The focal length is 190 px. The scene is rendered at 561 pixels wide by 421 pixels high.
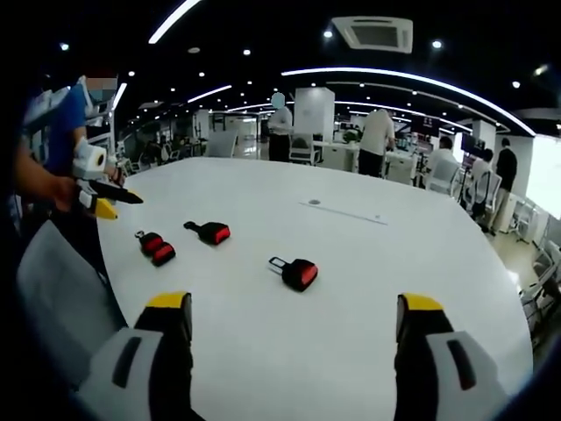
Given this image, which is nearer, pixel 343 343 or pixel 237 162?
pixel 343 343

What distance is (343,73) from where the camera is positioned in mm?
3817

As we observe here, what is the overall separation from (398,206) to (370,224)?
0.774 feet

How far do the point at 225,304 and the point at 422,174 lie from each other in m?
3.050

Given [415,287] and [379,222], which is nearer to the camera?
[415,287]

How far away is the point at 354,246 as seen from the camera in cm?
40.1

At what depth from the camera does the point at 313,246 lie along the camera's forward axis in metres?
0.402

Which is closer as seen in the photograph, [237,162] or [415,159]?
[237,162]

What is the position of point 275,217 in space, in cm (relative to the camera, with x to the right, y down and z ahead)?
(-3.4, 0.9, 51.8)

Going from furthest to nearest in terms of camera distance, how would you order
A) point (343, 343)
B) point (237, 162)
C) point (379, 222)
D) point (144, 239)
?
1. point (237, 162)
2. point (379, 222)
3. point (144, 239)
4. point (343, 343)

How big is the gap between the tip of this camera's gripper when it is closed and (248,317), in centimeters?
15.3

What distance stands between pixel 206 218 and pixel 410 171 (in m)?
3.483

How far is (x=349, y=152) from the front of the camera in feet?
10.452

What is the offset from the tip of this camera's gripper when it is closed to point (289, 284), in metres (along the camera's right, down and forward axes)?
(-0.001, 0.056, 0.171)

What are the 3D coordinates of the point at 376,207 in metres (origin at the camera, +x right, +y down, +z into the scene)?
(0.317, -0.026, 0.609)

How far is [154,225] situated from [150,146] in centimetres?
604.0

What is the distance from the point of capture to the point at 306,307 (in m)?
0.256

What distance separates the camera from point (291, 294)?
27.9 cm

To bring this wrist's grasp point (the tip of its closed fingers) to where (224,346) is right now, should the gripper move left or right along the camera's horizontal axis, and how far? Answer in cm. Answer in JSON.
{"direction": "left", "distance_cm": 8.7}

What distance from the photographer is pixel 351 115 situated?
227.73 inches

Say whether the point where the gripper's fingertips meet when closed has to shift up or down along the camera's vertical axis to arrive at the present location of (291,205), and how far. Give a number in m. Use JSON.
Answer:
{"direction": "up", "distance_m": 0.091}

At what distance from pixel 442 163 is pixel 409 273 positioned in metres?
2.306

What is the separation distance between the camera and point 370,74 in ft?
11.224

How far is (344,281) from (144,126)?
285.65 inches

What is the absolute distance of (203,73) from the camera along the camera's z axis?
3.688m

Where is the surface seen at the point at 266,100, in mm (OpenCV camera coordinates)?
(-771, -4196, 5849)

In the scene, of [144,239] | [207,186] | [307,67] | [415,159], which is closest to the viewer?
[144,239]
